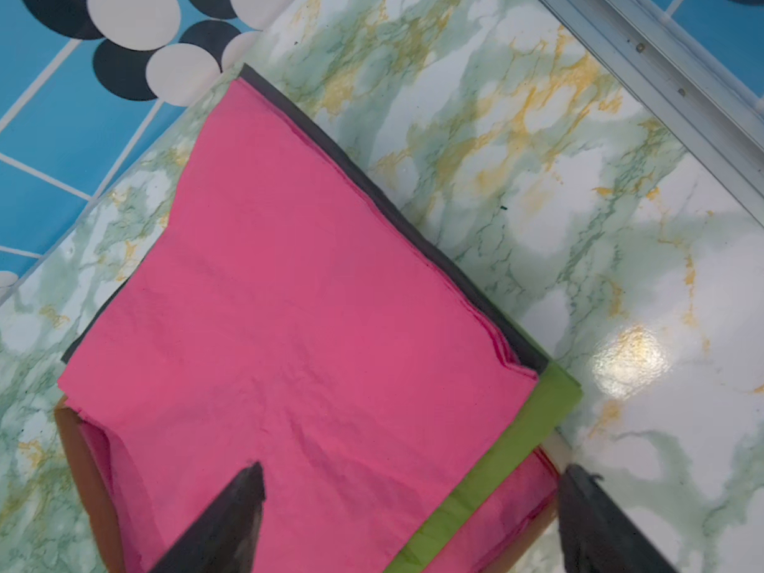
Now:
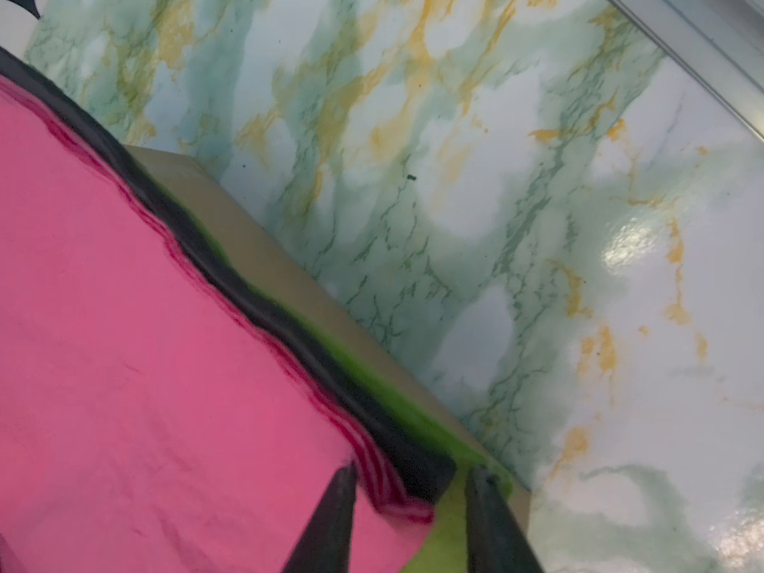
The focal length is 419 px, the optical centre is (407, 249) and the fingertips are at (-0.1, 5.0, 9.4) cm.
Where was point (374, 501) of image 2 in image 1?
[500, 359]
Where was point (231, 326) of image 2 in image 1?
[409, 257]
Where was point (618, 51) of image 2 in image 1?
[657, 145]
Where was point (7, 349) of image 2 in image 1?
[187, 281]
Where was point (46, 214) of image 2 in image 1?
[265, 184]
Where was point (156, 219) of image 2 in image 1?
[362, 191]
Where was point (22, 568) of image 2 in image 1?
[136, 470]
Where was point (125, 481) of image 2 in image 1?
[261, 391]
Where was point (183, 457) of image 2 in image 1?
[318, 373]
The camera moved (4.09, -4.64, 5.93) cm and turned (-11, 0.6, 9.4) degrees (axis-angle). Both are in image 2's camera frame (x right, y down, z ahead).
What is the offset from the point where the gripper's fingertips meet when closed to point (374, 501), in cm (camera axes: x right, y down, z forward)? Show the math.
In image 1: (500, 359)
Lens distortion: small
With the camera's turn undone = (500, 359) rotated by (11, -0.6, -9.4) degrees = (503, 261)
Disparity in y = 261 - 501 = -240 px
Pixels from centre = 261 - 249 = 12 px
Depth = (focal length * move down - pixels from centre * move ahead) / disparity = (419 * (-4.64) - 12 * 5.93) / (-240) = (-1944.16 - 71.16) / (-240) = -2015.32 / (-240) = 8.4 cm
Right of the camera: about -0.7 cm
Down from the camera: about 4.7 cm
From the fingertips = (right, down, depth) - fingertips = (-0.7, 4.7, 8.4) - (-0.1, 5.0, 9.4) = (-0.6, -0.3, -1.0) cm
If I closed now, would that point be between the fingertips? yes
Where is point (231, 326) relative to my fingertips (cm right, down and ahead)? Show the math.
In image 1: (409, 257)
Lens distortion: small
With the camera's turn undone = (409, 257) rotated by (11, -0.6, -9.4) degrees = (399, 176)
Disparity in x = 399 - 231 = 168 px
Pixels from centre = 399 - 407 = -8 px
Depth = (focal length * move right - pixels from centre * move ahead) / disparity = (419 * 4.09 - (-8) * 5.93) / 168 = (1713.71 - (-47.44)) / 168 = 1761.15 / 168 = 10.5 cm
Right of the camera = (x - centre x) * depth / focal length = (231 - 407) * 10.5 / 419 = -4.4 cm
Down from the camera = (y - centre y) * depth / focal length = (326 - 249) * 10.5 / 419 = 1.9 cm
From the fingertips = (right, down, depth) - fingertips = (-4.4, 1.9, 10.5) - (-0.1, 5.0, 9.4) = (-4.3, -3.1, 1.1) cm
If I closed now, would that point be between the fingertips? no
